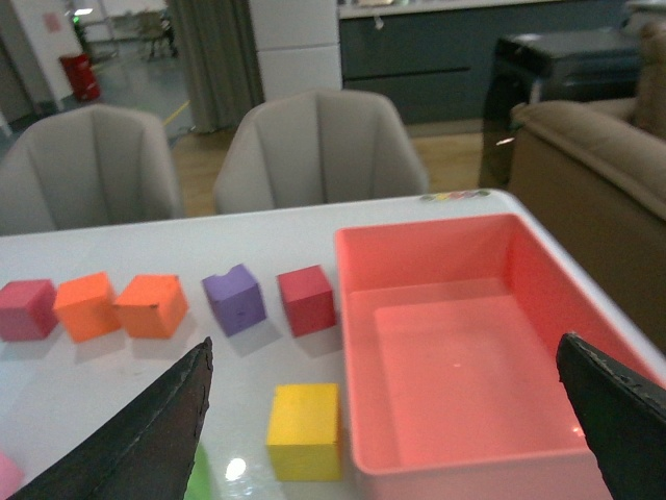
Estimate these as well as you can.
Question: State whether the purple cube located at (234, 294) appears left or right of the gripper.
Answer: Left

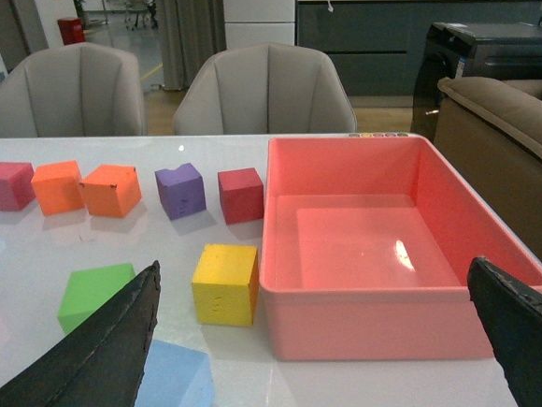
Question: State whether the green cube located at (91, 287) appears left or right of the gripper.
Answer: Left

